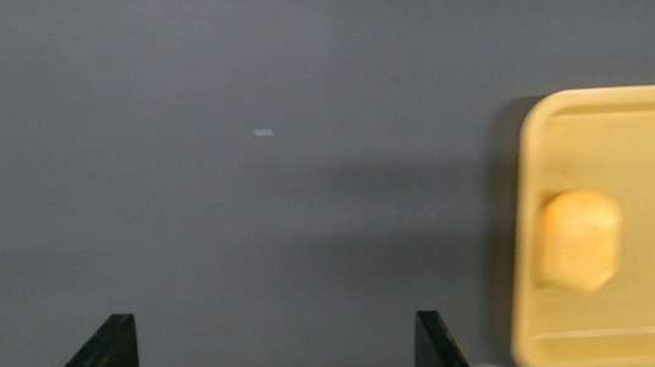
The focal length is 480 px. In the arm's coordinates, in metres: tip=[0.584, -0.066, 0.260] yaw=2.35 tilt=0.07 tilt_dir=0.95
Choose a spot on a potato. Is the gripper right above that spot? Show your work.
Potato: at (580, 238)
Going straight down, the gripper lands at: (292, 186)
Error right in the image ≈ 0.234 m
Error up in the image ≈ -0.038 m
Image right, in the arm's axes = (cos(yaw), sin(yaw)) = (cos(2.35), sin(2.35)) = (-0.703, 0.711)
Image up, in the arm's axes = (-sin(yaw), cos(yaw)) = (-0.711, -0.703)
Move = error right · image right + error up · image up = 0.234 · (-0.703, 0.711) + (-0.038) · (-0.711, -0.703) = (-0.137, 0.193) m
Goal = tip + move = (0.584, -0.066) + (-0.137, 0.193) = (0.447, 0.127) m
Length of the move = √((-0.137)² + 0.193²) = 0.237 m
Lined up (within 0.02 m)? 0.237 ≥ 0.02, so no
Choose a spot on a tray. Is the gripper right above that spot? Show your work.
Tray: at (648, 171)
Going straight down, the gripper lands at: (292, 186)
Error right in the image ≈ 0.320 m
Error up in the image ≈ 0.007 m
Image right, in the arm's axes = (cos(yaw), sin(yaw)) = (cos(2.35), sin(2.35)) = (-0.703, 0.711)
Image up, in the arm's axes = (-sin(yaw), cos(yaw)) = (-0.711, -0.703)
Move = error right · image right + error up · image up = 0.320 · (-0.703, 0.711) + 0.007 · (-0.711, -0.703) = (-0.230, 0.223) m
Goal = tip + move = (0.584, -0.066) + (-0.230, 0.223) = (0.354, 0.157) m
Length of the move = √((-0.230)² + 0.223²) = 0.320 m
Lined up (within 0.02 m)? 0.320 ≥ 0.02, so no
